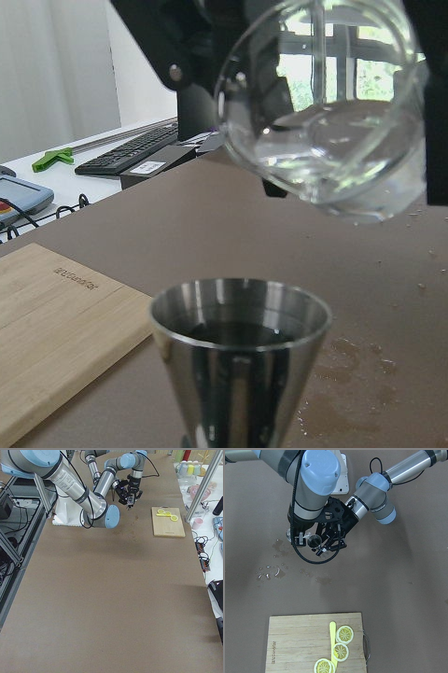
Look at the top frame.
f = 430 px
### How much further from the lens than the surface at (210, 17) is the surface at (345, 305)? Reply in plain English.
The depth gap between the surface at (210, 17) and the farther surface at (345, 305) is 315 millimetres.

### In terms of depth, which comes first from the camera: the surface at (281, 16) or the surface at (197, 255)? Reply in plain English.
Of the surface at (281, 16) and the surface at (197, 255), the one in front from the camera's view is the surface at (281, 16).

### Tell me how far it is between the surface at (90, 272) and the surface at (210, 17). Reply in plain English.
The distance separating the surface at (90, 272) and the surface at (210, 17) is roughly 398 millimetres.

